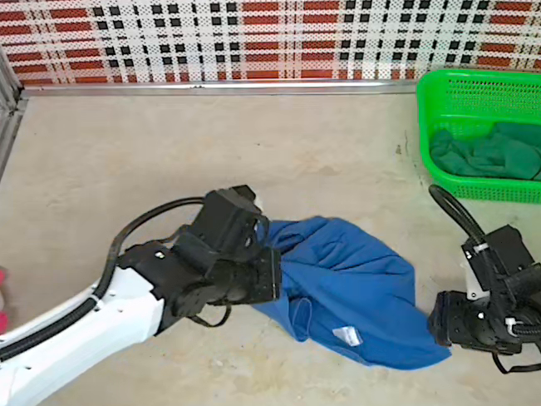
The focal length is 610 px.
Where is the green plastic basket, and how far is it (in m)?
(533, 140), 1.147 m
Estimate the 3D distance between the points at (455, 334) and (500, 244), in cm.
15.0
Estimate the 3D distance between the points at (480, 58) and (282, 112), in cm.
42.2
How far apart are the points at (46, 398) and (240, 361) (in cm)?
43.2
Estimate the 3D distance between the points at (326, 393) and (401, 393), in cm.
10.6
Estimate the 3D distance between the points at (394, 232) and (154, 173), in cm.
44.3
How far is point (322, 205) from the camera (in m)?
1.066
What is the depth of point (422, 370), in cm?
86.0
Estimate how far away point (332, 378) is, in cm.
86.6
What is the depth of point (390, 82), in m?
1.290
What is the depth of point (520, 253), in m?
0.674
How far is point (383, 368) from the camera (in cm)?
86.6
